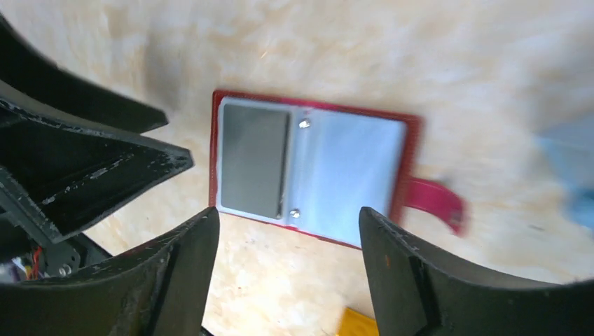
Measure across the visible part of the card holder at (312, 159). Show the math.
Physical size ≈ 18.2 cm
Opposite edges: (210, 157), (447, 189)
Apparent size = √((447 − 210)² + (189 − 157)²) = 239 px
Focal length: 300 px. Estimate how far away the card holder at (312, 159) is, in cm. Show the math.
Distance from the camera = focal length × physical size ÷ apparent size = 300 × 18.2 ÷ 239 = 22.8 cm
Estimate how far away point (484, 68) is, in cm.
17.7
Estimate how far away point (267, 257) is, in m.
0.267
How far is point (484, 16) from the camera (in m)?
0.171
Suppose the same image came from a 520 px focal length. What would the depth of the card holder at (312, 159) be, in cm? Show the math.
Distance from the camera = focal length × physical size ÷ apparent size = 520 × 18.2 ÷ 239 = 39.6 cm
